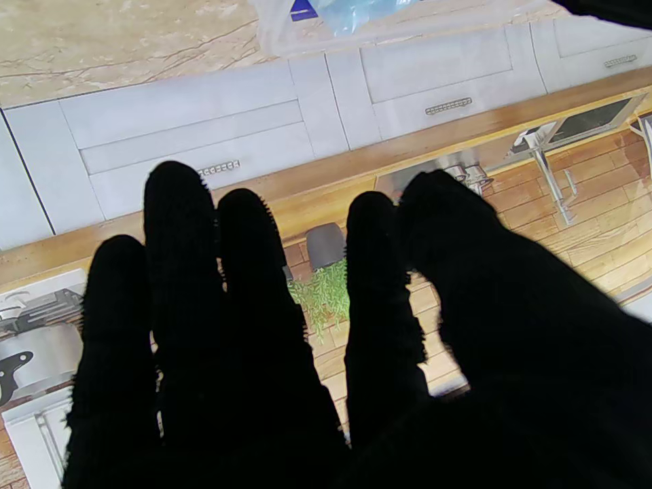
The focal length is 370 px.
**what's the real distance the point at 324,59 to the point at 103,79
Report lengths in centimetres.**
26.2 centimetres

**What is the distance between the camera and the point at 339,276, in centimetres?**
45.9 centimetres

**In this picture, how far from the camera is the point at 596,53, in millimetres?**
669 millimetres

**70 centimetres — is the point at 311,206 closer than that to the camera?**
yes

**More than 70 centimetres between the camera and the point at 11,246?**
no

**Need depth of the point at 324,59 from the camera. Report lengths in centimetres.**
46.5 centimetres

